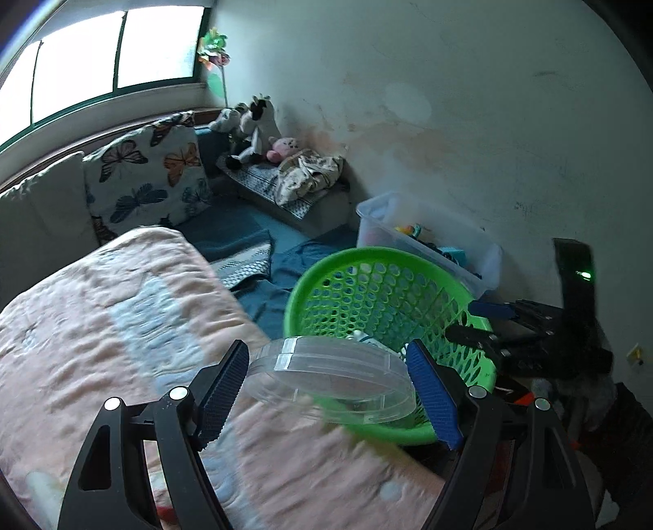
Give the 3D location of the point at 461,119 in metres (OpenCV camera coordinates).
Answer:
(0.437, -0.508, 0.598)

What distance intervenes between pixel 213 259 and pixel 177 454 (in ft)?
2.77

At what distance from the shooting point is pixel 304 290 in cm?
29.8

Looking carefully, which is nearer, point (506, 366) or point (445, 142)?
point (506, 366)

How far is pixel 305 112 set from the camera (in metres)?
0.96

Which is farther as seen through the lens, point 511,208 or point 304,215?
point 304,215

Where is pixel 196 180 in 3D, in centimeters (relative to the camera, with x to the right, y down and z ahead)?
(-58.0, -43.5, 96.0)

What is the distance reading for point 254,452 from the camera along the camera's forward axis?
17.7 cm

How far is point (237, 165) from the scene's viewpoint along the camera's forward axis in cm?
106.5

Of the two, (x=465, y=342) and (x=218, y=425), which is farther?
(x=465, y=342)

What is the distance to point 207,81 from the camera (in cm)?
122.5

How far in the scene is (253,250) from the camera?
2.758 ft

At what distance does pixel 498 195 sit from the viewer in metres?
0.64

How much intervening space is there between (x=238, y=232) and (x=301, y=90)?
0.72 meters

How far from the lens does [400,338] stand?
0.44m

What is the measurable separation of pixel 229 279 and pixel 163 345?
50.7 centimetres

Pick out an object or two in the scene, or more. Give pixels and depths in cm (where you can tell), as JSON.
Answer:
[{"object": "green mesh basket", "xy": [327, 261]}, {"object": "clear round plastic container", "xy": [327, 375]}, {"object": "pink quilt", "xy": [123, 326], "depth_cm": 23.6}]

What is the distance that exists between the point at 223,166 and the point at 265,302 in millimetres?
805
